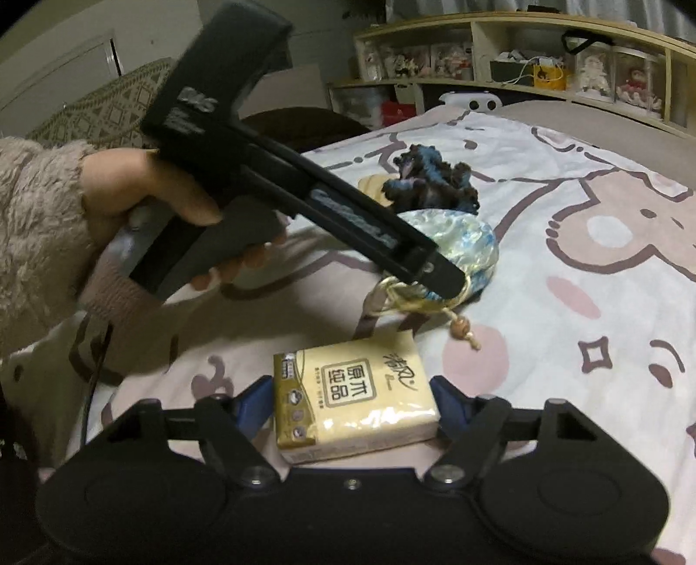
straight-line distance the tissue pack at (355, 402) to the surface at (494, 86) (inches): 48.5
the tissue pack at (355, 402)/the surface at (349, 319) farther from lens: surface at (349, 319)
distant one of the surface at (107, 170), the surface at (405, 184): surface at (405, 184)
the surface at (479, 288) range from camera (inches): 7.9
